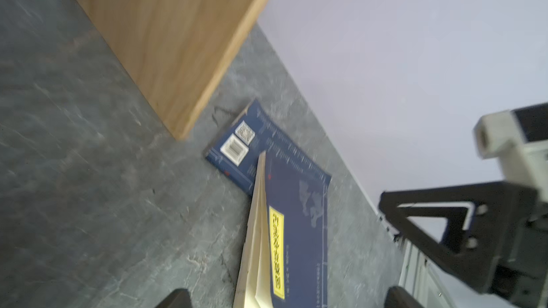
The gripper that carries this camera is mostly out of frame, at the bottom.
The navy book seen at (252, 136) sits 25.7 centimetres from the gripper's fingertips.
